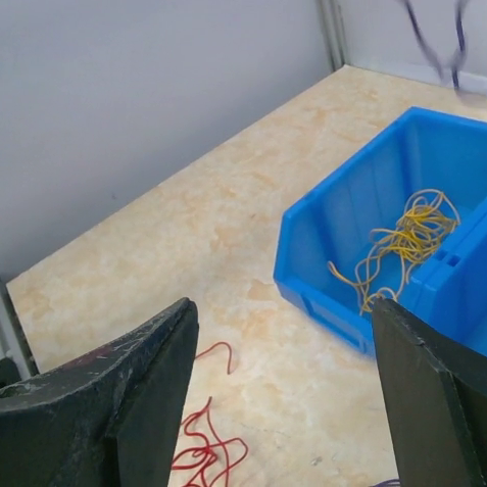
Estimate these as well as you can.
Shifting the gripper to the camera's left: is that moving closer to the yellow coil?
Options: yes | no
Answer: no
When laying out callouts, which side of the yellow coil, right or left, is nearer the gripper?
Options: right | left
Answer: left
